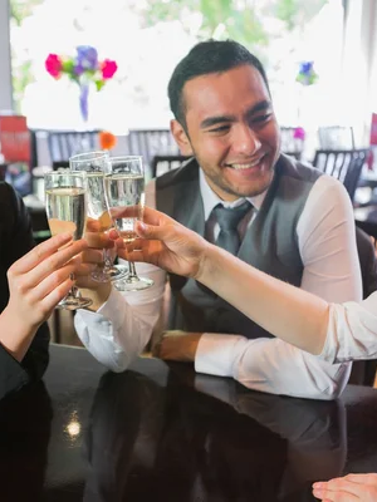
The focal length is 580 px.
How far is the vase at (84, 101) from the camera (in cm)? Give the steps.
Edge pixels: (85, 84), (84, 121)
Physical size ≈ 25.2 cm
Size in pixels = √((85 - 84)² + (121 - 84)²) = 37 px
Distance from the camera = focal length · physical size / size in pixels = 580 · 25.2 / 37 = 395.0 cm
